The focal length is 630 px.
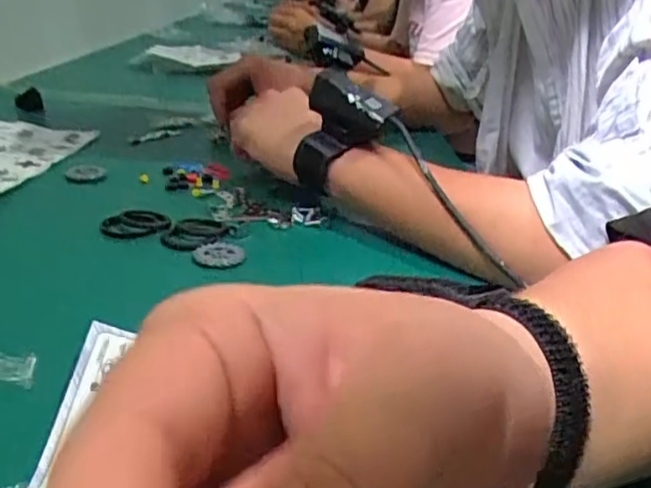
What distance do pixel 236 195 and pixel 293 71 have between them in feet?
0.76

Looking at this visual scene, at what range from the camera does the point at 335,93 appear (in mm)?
483

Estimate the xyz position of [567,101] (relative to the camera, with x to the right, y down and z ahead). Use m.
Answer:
(0.219, -0.129, 0.556)

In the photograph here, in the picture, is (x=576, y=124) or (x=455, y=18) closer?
(x=576, y=124)

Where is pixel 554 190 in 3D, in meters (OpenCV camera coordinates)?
(0.145, -0.034, 0.391)

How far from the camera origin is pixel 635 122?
37.8cm

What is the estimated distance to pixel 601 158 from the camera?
387 millimetres

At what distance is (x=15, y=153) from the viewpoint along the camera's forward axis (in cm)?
60.0

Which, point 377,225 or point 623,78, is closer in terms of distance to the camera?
point 623,78

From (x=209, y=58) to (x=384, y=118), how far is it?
29.33 inches

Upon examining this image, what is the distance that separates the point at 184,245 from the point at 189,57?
0.76 m

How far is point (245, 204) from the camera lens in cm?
52.9

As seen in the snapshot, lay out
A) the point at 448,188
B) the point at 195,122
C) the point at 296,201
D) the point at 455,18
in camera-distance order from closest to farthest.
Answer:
the point at 448,188 → the point at 296,201 → the point at 195,122 → the point at 455,18

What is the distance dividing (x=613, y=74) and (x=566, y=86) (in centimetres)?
12.9

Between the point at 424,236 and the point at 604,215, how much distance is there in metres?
0.14

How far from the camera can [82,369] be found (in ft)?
0.96

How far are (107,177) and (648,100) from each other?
0.42 m

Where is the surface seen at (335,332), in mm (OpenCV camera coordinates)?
(2, 18, 127)

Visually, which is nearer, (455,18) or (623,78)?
(623,78)

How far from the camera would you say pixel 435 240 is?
46.6 centimetres

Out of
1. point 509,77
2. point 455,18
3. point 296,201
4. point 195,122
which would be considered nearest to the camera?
point 296,201

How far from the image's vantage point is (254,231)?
1.549ft

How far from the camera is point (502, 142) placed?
694mm
